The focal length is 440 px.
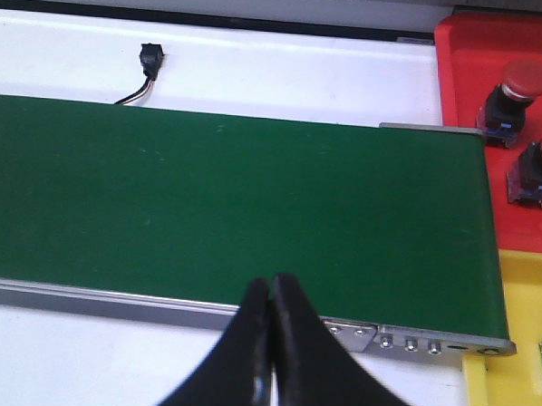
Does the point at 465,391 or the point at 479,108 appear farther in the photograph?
the point at 479,108

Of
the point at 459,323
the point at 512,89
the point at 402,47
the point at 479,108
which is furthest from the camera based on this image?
the point at 402,47

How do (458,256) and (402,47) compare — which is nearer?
(458,256)

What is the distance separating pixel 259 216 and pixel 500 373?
0.655 feet

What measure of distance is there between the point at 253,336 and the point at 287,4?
446 mm

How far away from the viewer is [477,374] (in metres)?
0.29

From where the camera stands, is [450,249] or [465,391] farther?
[465,391]

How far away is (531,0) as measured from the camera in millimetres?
394

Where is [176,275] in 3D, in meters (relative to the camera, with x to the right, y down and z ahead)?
(-0.060, 0.046, 0.285)

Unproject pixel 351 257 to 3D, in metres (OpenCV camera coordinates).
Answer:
(0.052, 0.035, 0.286)

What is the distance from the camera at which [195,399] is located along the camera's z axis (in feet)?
0.22

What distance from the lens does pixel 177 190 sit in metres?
0.31

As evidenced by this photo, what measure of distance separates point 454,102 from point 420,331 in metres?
0.23

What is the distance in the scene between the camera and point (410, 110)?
428mm

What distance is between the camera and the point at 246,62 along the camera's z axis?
464 mm

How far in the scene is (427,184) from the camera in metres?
0.31

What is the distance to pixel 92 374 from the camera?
1.060 feet

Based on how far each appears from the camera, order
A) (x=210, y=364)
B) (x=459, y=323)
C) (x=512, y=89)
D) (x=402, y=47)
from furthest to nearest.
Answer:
(x=402, y=47), (x=512, y=89), (x=459, y=323), (x=210, y=364)

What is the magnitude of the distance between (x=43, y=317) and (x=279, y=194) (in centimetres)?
20.3

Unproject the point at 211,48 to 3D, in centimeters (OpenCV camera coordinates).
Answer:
(-6.4, -16.6, 47.4)

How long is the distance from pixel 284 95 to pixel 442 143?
0.573ft

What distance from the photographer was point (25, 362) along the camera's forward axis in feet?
1.07
